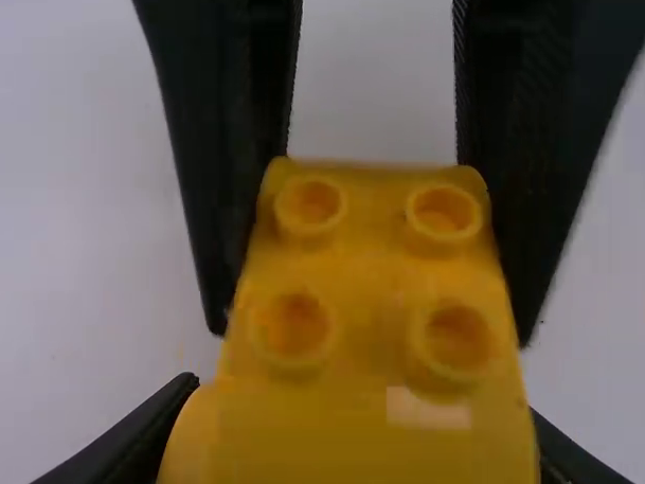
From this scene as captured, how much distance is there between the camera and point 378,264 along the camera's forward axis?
0.056 meters

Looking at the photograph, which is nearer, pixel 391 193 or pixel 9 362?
pixel 391 193

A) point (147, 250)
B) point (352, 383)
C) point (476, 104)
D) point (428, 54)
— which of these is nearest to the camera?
point (352, 383)

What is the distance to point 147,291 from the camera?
0.120m

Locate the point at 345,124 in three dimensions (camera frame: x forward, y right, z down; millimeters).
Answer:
(160, 9, -45)

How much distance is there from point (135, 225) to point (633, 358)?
0.150m

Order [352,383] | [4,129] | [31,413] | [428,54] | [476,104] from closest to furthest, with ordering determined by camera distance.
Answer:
[352,383], [476,104], [31,413], [4,129], [428,54]

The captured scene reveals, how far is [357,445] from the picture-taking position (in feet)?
0.148

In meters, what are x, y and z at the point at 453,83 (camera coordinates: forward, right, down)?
(0.176, 0.056, -0.068)

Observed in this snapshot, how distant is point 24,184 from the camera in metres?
0.144

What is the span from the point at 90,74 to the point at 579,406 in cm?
21.5

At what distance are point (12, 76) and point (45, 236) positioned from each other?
0.315ft

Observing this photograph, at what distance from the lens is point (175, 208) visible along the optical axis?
138 millimetres

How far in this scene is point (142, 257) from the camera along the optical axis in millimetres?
126

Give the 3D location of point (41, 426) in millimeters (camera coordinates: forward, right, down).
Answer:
(99, -68, 44)

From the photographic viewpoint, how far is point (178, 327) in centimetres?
11.4

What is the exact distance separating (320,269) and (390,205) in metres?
0.014

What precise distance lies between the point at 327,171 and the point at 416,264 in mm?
20

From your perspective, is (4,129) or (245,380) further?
(4,129)

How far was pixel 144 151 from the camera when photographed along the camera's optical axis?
0.500 ft

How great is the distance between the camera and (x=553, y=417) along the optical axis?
3.91 inches

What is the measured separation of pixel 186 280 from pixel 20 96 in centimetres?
12.1
